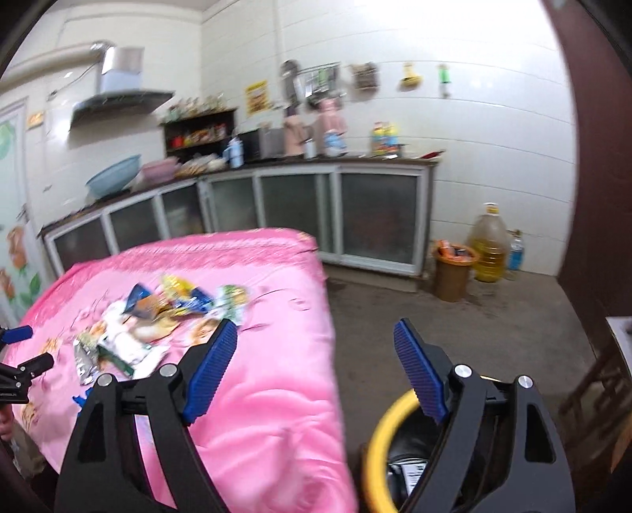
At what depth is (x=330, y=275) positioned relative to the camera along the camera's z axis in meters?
1.551

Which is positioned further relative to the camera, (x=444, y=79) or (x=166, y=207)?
(x=166, y=207)

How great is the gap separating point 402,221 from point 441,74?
1.128m

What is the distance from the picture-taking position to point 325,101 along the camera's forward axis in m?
1.461

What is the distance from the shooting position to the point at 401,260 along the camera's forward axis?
4.245 ft

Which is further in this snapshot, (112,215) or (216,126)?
(216,126)

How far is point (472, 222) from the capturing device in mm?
1461

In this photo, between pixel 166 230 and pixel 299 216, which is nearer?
pixel 299 216

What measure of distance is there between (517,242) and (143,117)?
3.315 metres

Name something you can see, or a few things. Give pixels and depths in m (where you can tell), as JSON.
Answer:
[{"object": "wooden stool", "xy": [600, 379]}, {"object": "dark door", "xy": [600, 158]}, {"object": "blue bottle", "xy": [516, 252], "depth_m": 1.236}, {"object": "oil jug", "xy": [489, 248], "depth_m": 1.266}, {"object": "bin", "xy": [391, 442], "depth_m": 0.222}, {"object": "wrappers", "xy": [159, 323], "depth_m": 0.342}]

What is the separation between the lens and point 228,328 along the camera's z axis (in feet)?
0.357

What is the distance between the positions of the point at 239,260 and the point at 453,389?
0.599m

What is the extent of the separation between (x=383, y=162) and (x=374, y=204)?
233 millimetres

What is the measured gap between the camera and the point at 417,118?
1367 millimetres

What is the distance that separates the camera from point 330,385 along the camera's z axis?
0.293 metres

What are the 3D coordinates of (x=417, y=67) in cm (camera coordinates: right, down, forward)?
(70.1, -130.9, 118.7)

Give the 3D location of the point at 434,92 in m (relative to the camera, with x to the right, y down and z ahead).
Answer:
(0.805, -1.116, 1.222)

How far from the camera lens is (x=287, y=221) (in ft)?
5.080
